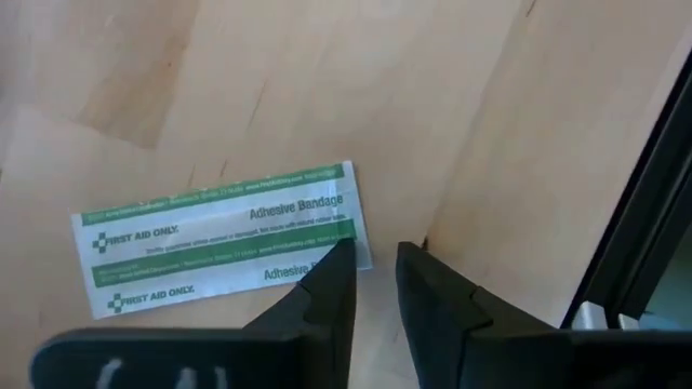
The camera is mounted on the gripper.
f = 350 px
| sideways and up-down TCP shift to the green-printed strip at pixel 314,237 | 2.0 cm left; 1.2 cm up |
